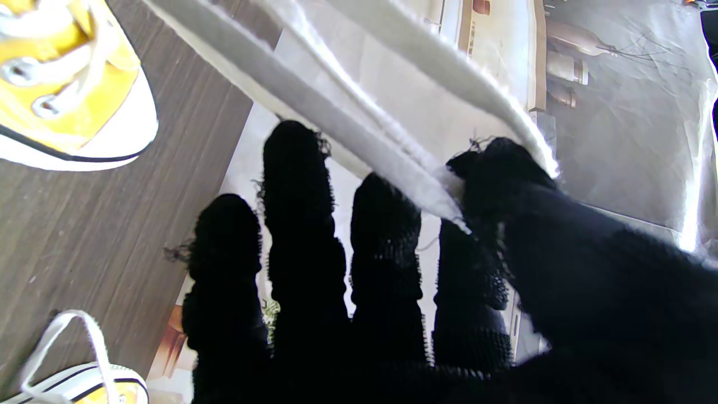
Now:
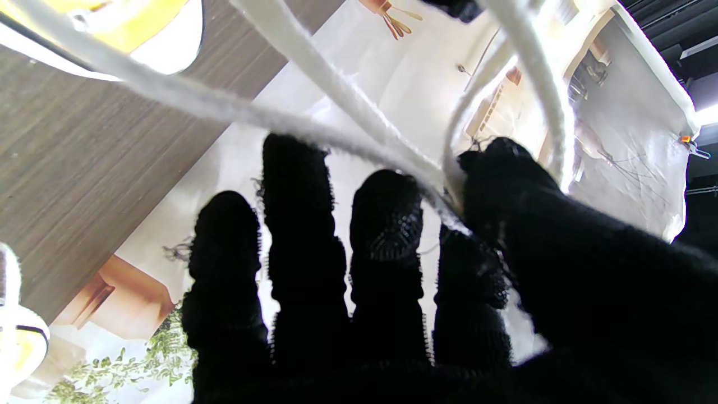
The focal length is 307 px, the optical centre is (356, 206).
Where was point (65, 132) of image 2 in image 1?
[93, 202]
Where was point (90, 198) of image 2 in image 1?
[136, 256]
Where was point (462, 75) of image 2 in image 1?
[430, 27]
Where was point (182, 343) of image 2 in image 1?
hidden
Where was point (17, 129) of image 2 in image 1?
[54, 209]
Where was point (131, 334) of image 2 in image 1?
hidden
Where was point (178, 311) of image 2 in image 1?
hidden
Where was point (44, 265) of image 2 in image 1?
[120, 325]
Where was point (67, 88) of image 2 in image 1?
hidden
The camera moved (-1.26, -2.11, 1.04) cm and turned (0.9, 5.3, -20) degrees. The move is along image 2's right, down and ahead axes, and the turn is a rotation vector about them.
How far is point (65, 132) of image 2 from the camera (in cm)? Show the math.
Same point in image 1: (93, 202)
Lens distortion: small
Without the rotation = (93, 202) rotated by (-0.9, -5.3, 20) degrees = (59, 104)
Disparity in y = 104 - 132 = -28 px
Pixels from centre = 104 - 206 = -102 px
Depth = (focal length * move down - pixels from centre * move ahead) / disparity = (307 * (-2.11) - (-102) * 1.04) / (-28) = (-647.77 - (-106.08)) / (-28) = -541.69 / (-28) = 19.3 cm
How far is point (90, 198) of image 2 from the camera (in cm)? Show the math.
Same point in image 1: (136, 256)
Lens distortion: small
Without the rotation = (136, 256) rotated by (-0.9, -5.3, 20) degrees = (85, 175)
Disparity in y = 175 - 198 = -23 px
Pixels from centre = 175 - 206 = -31 px
Depth = (focal length * move down - pixels from centre * move ahead) / disparity = (307 * (-2.11) - (-31) * 1.04) / (-23) = (-647.77 - (-32.24)) / (-23) = -615.53 / (-23) = 26.8 cm
